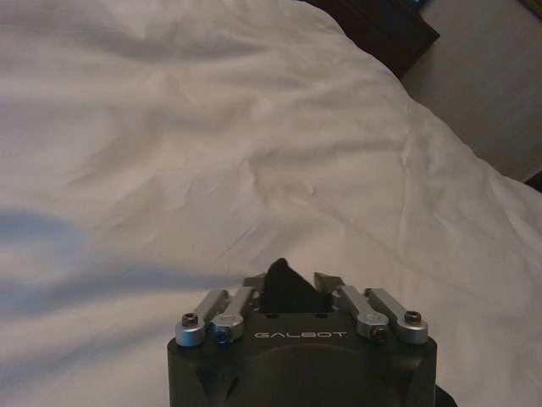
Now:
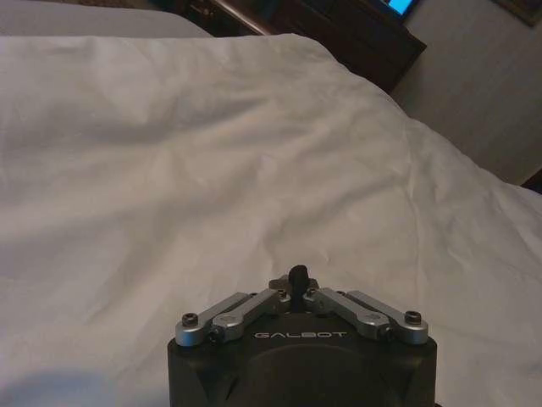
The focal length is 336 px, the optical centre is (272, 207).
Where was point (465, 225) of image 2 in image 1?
[455, 197]
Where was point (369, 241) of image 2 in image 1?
[356, 187]
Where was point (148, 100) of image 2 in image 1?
[148, 19]
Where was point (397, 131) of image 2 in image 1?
[399, 106]
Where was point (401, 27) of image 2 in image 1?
[416, 14]
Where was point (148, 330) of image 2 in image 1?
[127, 201]
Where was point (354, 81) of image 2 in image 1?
[361, 56]
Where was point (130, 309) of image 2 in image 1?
[111, 184]
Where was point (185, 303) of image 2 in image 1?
[165, 188]
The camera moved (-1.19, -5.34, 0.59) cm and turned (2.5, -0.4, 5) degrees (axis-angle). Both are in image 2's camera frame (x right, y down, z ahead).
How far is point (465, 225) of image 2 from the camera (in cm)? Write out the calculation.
Same point in image 1: (455, 197)
Lens distortion: small
Without the rotation = (455, 197) rotated by (-2.5, 0.4, -5) degrees = (457, 196)
Parallax in y = 196 - 225 = -29 px
Pixels from centre = 196 - 207 = -11 px
Depth = (focal length × move down - pixels from centre × move ahead) / parallax = (336 × (-5.34) - (-11) × 0.59) / (-29) = (-1794.24 - (-6.49)) / (-29) = -1787.75 / (-29) = 61.6 cm
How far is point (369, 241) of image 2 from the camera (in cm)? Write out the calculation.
Same point in image 1: (356, 187)
Lens distortion: small
Without the rotation = (356, 187) rotated by (-2.5, 0.4, -5) degrees = (357, 194)
Parallax in y = 194 - 241 = -47 px
Pixels from centre = 194 - 207 = -13 px
Depth = (focal length × move down - pixels from centre × move ahead) / parallax = (336 × (-5.34) - (-13) × 0.59) / (-47) = (-1794.24 - (-7.67)) / (-47) = -1786.57 / (-47) = 38.0 cm
